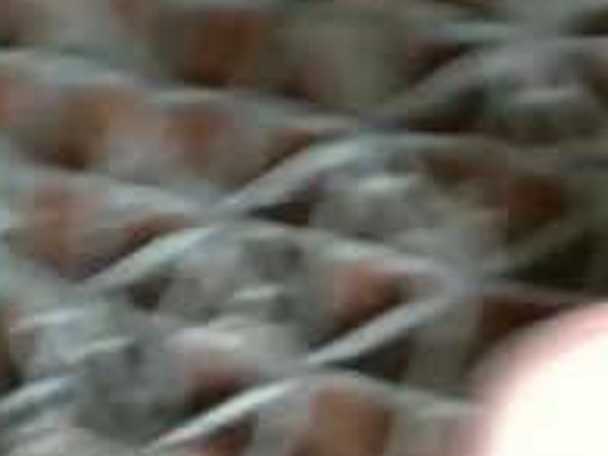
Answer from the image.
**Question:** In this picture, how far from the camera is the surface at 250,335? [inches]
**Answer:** 12.1

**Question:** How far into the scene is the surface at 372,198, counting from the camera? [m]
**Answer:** 0.311

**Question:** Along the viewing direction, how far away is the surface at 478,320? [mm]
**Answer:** 299

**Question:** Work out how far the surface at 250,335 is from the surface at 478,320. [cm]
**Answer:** 6.5

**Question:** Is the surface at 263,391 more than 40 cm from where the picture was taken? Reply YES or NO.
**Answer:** NO.

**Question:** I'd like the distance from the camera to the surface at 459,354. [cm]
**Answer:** 29.8

